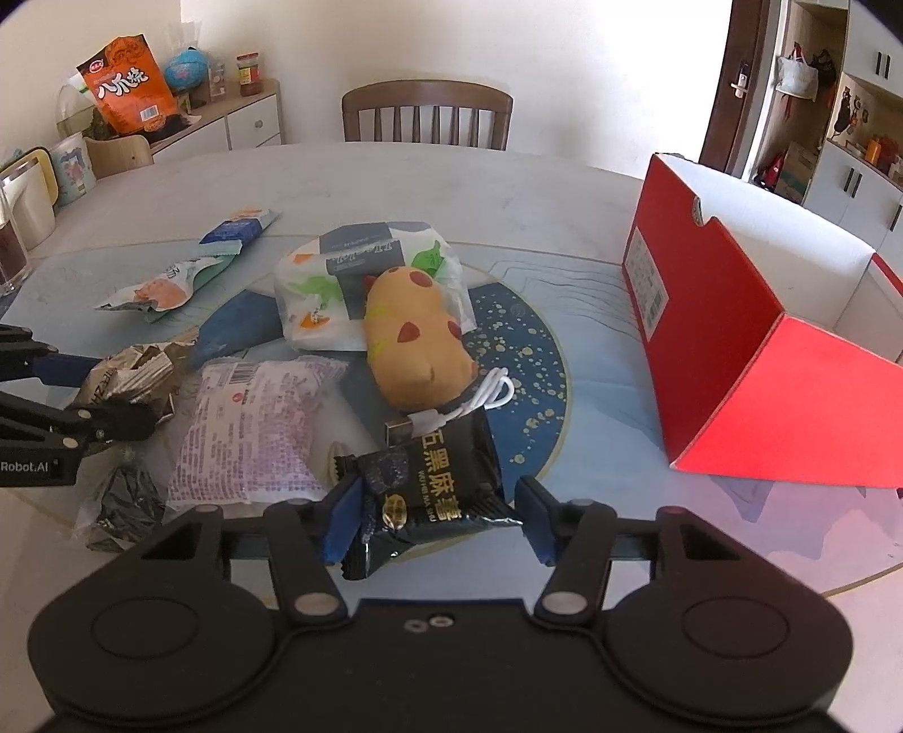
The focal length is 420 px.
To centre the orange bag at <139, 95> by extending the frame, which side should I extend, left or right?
left

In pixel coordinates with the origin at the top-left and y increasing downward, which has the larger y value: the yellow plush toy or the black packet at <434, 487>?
the black packet

